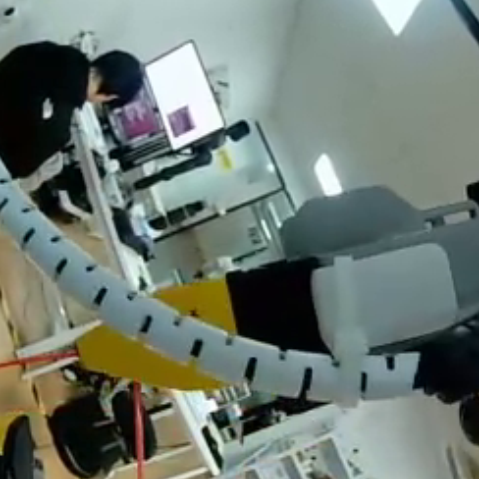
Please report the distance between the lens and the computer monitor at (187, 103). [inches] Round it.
91
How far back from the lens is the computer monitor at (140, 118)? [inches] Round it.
92
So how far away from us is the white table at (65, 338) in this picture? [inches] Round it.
69
